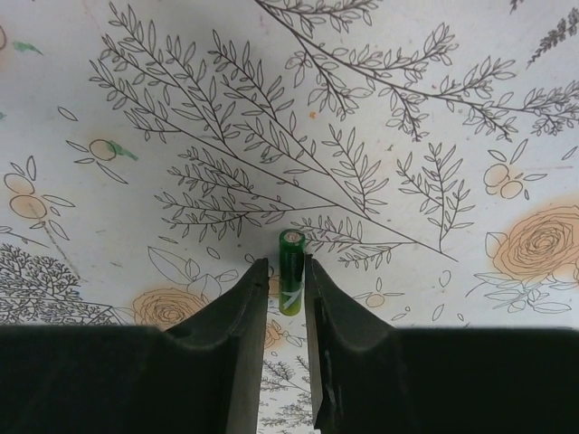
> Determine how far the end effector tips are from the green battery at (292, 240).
~0.5in
